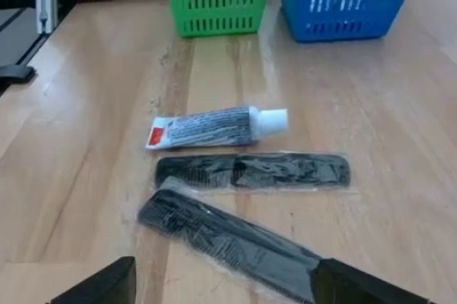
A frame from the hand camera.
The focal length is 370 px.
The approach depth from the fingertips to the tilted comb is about 91 millimetres.
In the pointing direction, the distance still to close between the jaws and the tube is 161 millimetres.
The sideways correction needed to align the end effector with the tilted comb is 13 millimetres to the right.
